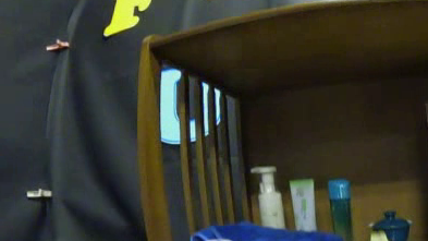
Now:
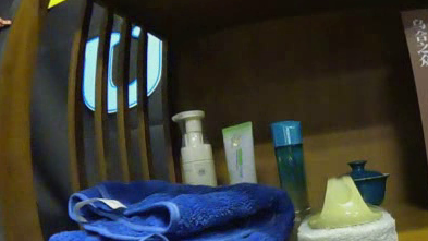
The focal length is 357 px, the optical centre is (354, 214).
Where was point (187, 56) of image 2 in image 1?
[256, 111]
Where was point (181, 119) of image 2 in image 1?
[258, 172]
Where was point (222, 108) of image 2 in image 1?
[285, 158]
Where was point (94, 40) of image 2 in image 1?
[192, 108]
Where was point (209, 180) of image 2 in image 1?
[281, 221]
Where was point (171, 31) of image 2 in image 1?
[242, 91]
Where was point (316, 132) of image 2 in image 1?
[358, 184]
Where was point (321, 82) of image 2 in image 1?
[364, 143]
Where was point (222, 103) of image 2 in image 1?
[285, 154]
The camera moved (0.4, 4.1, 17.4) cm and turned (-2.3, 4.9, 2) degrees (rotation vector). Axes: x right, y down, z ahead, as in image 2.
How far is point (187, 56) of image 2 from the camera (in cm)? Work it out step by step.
Same point in image 1: (256, 111)
Lens distortion: too large to triangulate
Depth by eye ≈ 48.3 cm
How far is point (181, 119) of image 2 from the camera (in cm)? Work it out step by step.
Same point in image 1: (258, 172)
Lens distortion: too large to triangulate
Depth by eye ≈ 41.5 cm
